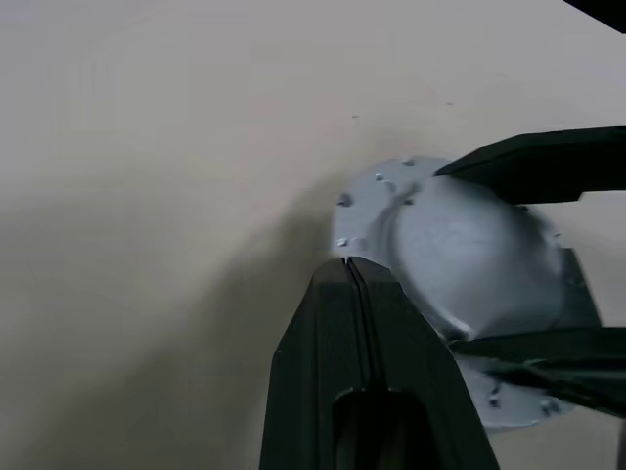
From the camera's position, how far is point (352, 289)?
0.246 ft

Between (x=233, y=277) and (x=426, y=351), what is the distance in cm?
8.5

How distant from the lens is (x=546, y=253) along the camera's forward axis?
0.405ft

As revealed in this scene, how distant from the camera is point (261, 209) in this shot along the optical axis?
0.15 meters

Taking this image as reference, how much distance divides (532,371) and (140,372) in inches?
4.12

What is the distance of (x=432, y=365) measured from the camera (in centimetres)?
6.1

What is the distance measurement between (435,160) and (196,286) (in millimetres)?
98

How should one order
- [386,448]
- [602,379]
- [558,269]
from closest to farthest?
[386,448] < [602,379] < [558,269]

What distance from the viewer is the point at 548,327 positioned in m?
0.11

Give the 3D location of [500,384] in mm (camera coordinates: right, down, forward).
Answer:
(50, 38, 103)

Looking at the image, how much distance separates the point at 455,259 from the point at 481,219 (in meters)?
0.02

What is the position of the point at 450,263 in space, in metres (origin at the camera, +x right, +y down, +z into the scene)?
(0.040, 0.006, 0.114)

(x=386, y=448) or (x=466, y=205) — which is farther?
(x=466, y=205)

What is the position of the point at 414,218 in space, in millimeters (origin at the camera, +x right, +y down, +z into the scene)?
(31, -8, 120)

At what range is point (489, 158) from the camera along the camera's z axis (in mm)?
130

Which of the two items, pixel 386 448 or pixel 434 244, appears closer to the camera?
pixel 386 448

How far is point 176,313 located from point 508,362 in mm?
96

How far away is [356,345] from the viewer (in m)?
0.06

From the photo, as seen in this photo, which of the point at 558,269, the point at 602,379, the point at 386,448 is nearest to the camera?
the point at 386,448

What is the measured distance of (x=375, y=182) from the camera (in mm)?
133

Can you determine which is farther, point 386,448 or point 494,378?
point 494,378

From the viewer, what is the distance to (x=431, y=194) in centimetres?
12.7

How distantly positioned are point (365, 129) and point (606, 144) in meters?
0.10
